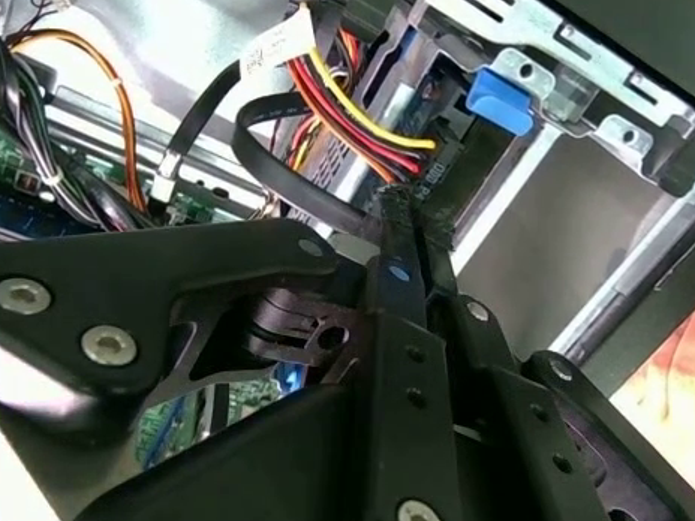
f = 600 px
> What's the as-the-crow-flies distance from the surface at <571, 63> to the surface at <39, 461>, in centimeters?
Approximately 12.9 centimeters.
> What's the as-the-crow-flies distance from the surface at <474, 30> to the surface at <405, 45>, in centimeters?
Approximately 5.7 centimeters.
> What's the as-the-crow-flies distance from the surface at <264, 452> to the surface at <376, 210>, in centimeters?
Approximately 9.0 centimeters.
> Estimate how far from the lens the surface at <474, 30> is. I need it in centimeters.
The surface at <474, 30> sits about 13.0 centimeters away.
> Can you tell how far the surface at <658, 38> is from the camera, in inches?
Roughly 5.1 inches from the viewpoint.
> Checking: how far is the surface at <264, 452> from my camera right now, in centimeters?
Its depth is about 7.3 centimeters.
